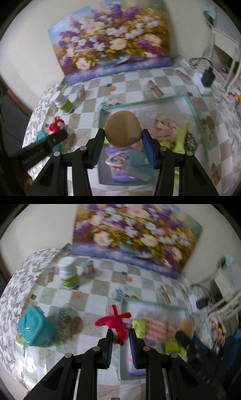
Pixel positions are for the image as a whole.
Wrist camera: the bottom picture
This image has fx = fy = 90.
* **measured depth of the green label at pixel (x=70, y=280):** 0.249 m
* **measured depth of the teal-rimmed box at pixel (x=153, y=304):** 0.306 m
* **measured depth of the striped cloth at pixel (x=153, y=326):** 0.243 m
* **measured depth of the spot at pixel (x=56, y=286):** 0.275 m
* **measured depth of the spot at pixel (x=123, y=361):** 0.220 m
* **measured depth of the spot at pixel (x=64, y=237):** 0.348 m
